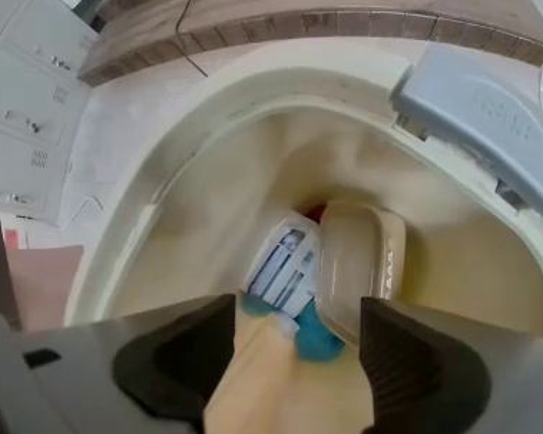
**Question:** In this picture, how far from the camera is the spot at (421, 22) (centimeters)?
**Answer:** The spot at (421, 22) appears at a camera distance of 33.2 cm.

**Question:** distance from the spot at (149, 75) to the spot at (295, 16) (centimeters)?
**Answer:** The distance from the spot at (149, 75) to the spot at (295, 16) is 57.5 cm.

**Question:** How far away does the spot at (105, 156) sit from the point where this was shot (centimeters)?
**Answer:** The range from the camera to the spot at (105, 156) is 69.3 cm.

